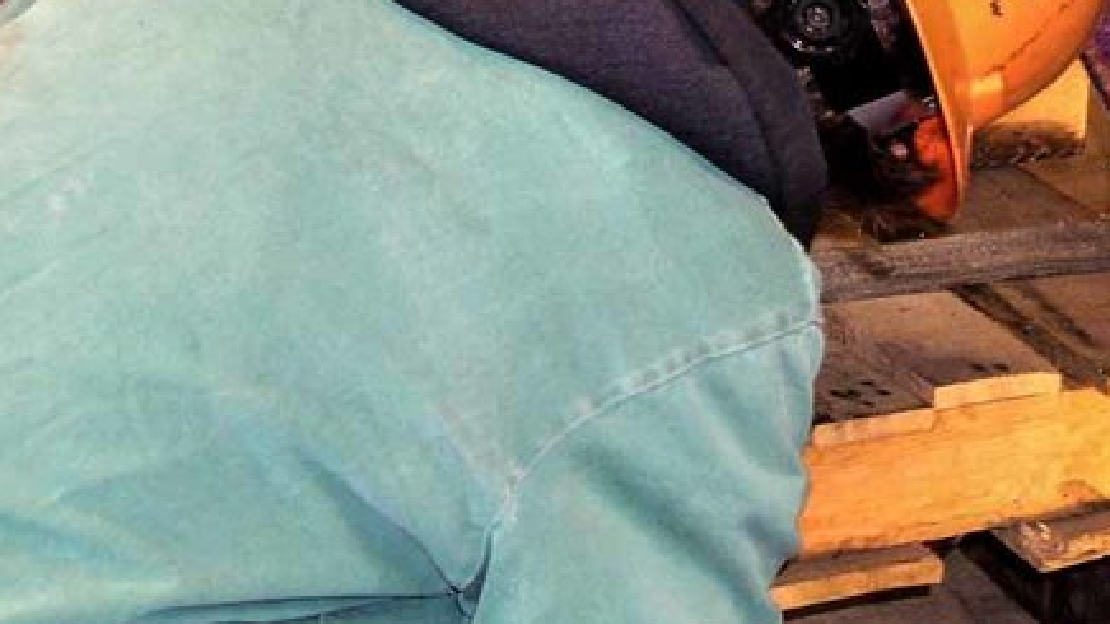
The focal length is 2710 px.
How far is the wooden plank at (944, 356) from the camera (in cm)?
287.9
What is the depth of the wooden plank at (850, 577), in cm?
272.5
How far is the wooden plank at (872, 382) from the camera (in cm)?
273.8
